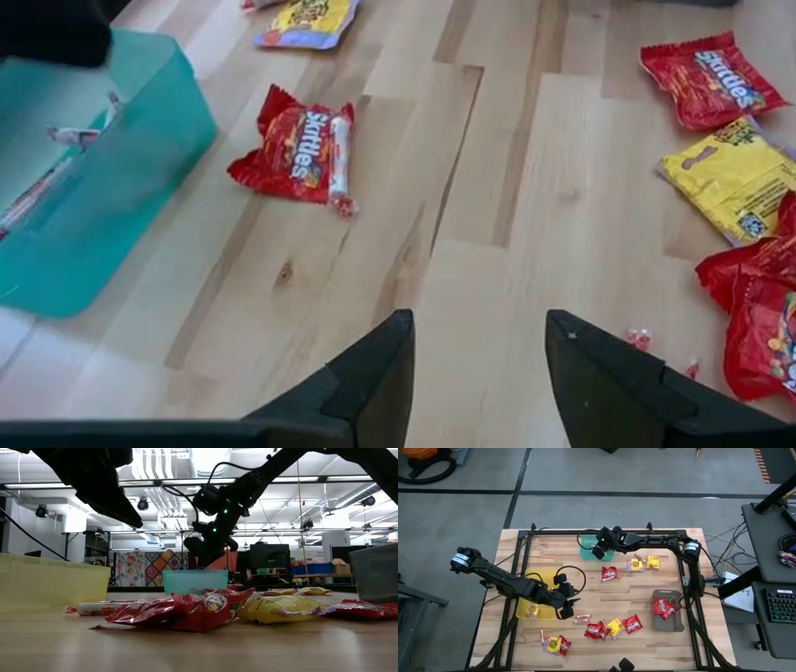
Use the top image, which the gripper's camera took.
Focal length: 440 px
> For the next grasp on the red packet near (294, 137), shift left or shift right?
Left.
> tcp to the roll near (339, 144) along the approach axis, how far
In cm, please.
20.6cm.
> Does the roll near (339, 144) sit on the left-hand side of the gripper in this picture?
Yes.
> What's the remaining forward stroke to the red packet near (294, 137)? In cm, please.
21.3cm.
